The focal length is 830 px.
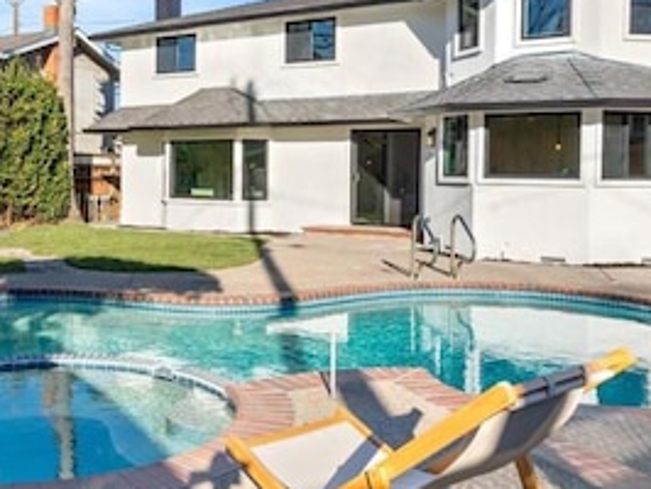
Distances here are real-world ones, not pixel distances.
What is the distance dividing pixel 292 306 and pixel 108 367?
11.7 feet

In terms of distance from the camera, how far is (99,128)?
69.1 ft

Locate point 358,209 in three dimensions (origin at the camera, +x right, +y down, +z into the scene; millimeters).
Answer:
(692, -859, 19996)

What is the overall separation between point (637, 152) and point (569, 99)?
6.37 feet

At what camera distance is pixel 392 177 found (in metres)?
20.0

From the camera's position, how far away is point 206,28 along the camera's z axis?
21.4 metres

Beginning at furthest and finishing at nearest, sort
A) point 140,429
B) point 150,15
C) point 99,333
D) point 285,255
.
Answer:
point 150,15
point 285,255
point 99,333
point 140,429

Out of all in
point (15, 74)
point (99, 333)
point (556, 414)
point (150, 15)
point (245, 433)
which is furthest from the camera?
point (150, 15)

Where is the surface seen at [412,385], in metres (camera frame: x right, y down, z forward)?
(0.64, 1.09, 6.70)

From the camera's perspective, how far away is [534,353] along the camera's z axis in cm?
960

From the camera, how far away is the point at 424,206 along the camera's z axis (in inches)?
727

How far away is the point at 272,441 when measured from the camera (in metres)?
3.33

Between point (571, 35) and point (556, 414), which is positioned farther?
point (571, 35)

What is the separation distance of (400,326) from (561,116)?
6.66m

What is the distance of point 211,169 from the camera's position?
20.9m

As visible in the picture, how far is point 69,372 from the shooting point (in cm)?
769

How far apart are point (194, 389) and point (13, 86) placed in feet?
46.4

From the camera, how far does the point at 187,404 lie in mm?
6905

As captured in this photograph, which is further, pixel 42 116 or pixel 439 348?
pixel 42 116

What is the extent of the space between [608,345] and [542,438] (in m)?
7.36

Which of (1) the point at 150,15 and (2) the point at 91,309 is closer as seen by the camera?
(2) the point at 91,309

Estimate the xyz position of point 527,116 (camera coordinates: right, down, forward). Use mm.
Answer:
(3527, -2333, 15638)

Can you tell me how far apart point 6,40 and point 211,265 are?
19.7 m
